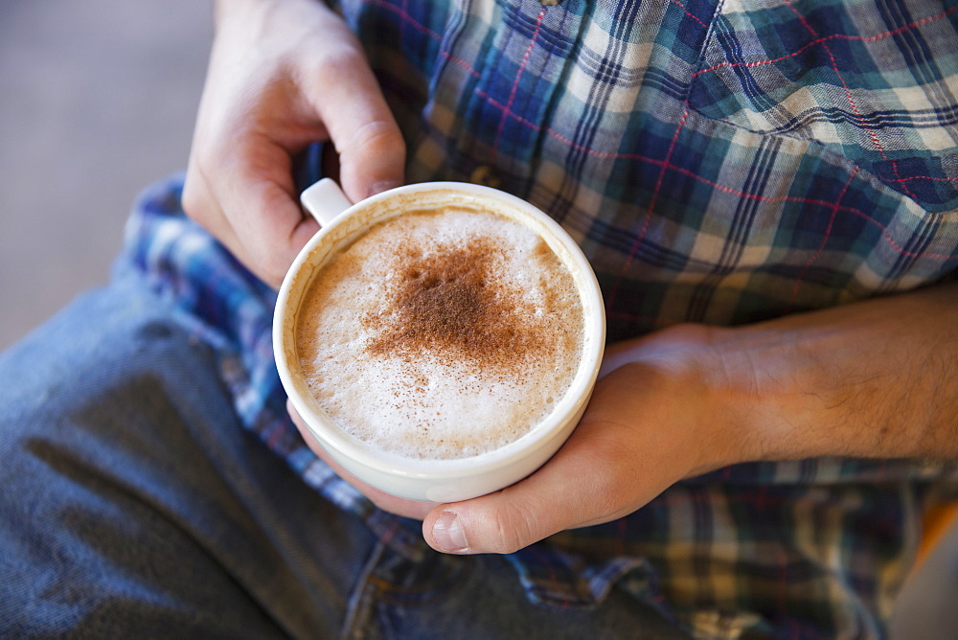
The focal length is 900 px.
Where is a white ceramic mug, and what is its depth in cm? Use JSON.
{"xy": [417, 468], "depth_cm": 26.6}
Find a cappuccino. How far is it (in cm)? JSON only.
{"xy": [442, 332], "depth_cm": 29.3}
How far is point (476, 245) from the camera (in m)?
0.314
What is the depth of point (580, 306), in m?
0.302
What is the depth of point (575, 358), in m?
0.292
